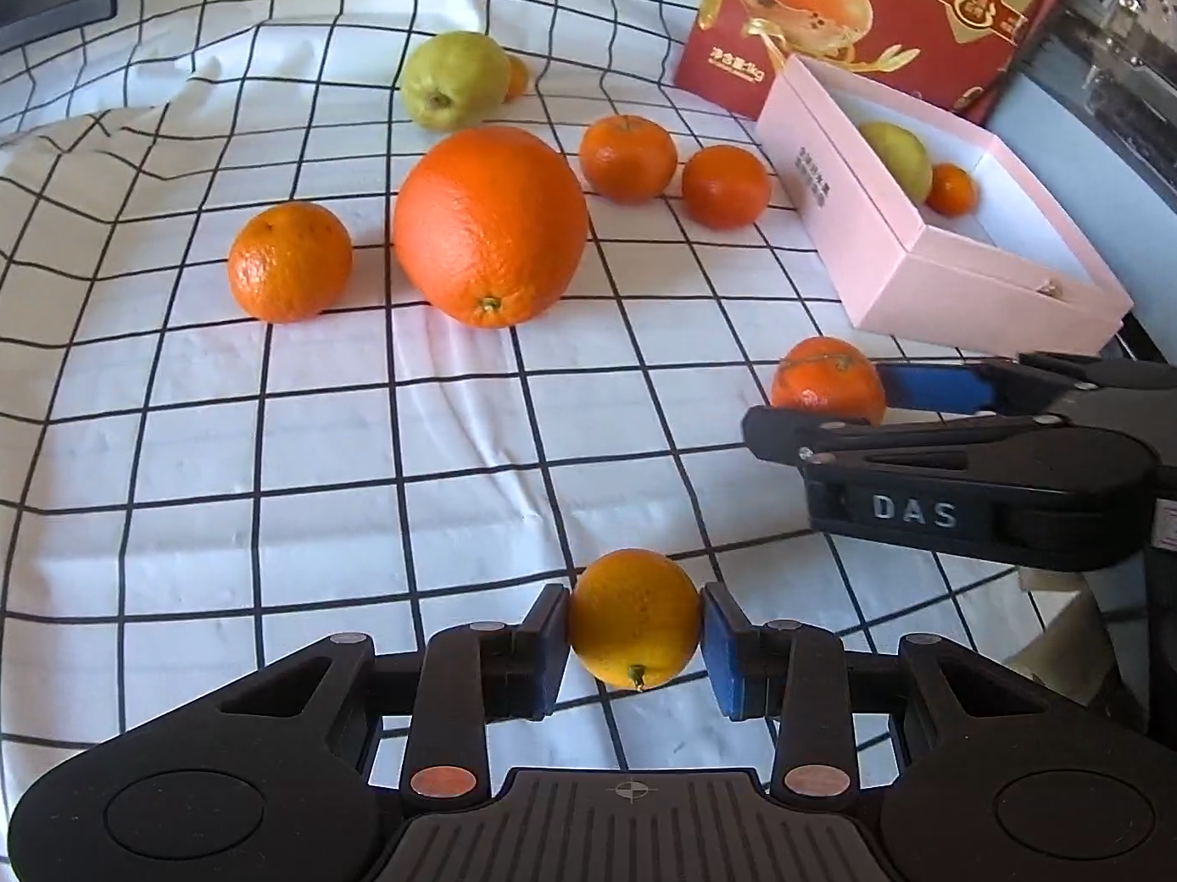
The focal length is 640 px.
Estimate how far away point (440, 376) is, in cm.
21.8
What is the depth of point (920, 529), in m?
0.14
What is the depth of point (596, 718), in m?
0.17
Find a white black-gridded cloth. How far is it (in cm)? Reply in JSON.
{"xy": [204, 411], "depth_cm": 18.5}
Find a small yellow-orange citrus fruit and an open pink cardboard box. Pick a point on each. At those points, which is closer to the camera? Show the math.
Small yellow-orange citrus fruit: at (634, 619), depth ≈ 13.1 cm
Open pink cardboard box: at (951, 284), depth ≈ 27.3 cm
Depths: 13.1 < 27.3
Closer to the camera: small yellow-orange citrus fruit
